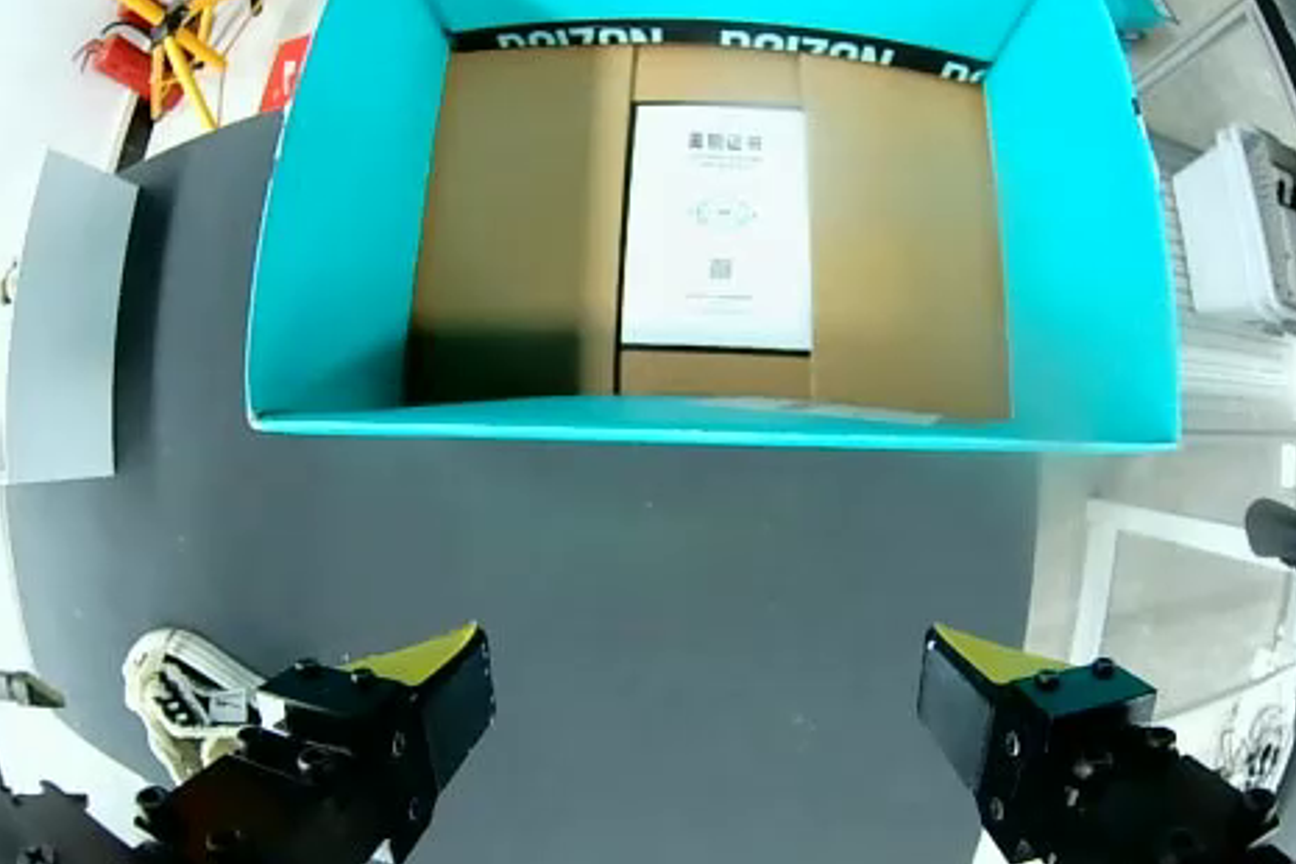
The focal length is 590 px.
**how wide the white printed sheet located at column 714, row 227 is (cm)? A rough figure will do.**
roughly 11 cm

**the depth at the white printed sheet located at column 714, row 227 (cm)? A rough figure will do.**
Maybe 35 cm.

